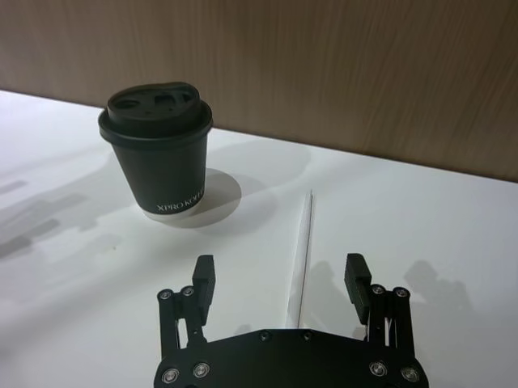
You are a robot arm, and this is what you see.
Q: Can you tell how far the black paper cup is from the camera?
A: About 228 millimetres from the camera.
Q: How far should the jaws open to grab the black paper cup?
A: Around 81 millimetres across.
